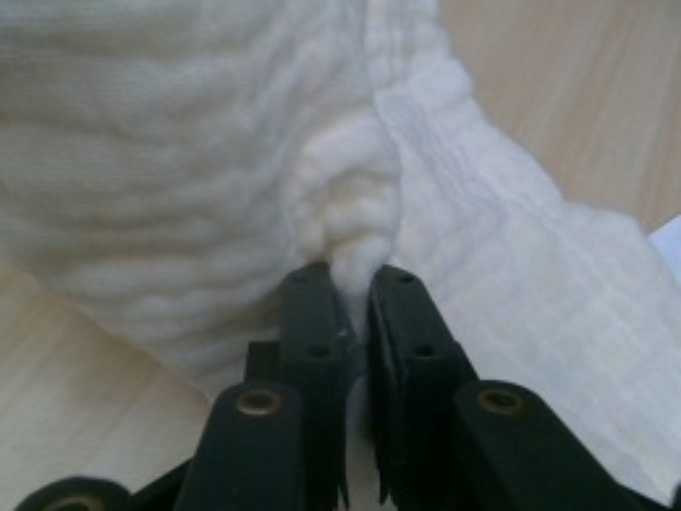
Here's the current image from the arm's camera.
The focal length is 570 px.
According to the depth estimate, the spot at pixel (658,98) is 206 millimetres from the camera.
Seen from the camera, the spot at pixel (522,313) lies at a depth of 124 millimetres.
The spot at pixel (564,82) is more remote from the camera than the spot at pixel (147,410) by 90 millimetres.
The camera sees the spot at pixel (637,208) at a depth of 174 millimetres.
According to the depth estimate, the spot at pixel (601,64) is 205 millimetres from the camera.
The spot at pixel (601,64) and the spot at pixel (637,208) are 61 millimetres apart.
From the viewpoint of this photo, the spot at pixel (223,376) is 93 millimetres away.
